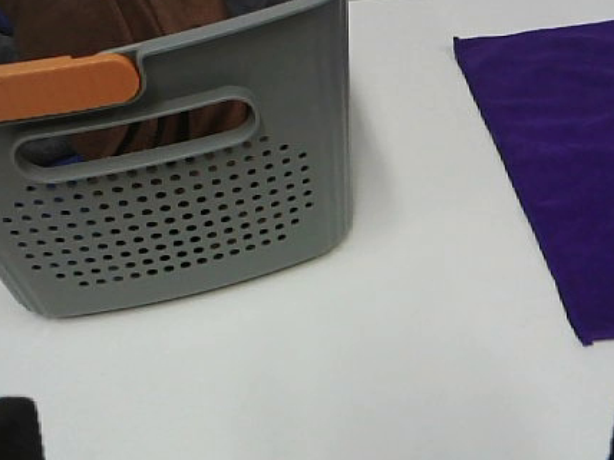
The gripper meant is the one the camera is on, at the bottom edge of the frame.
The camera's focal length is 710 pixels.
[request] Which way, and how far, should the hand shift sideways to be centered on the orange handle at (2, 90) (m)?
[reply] Left: 0.138 m
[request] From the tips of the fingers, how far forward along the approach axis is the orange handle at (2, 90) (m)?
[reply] About 0.216 m
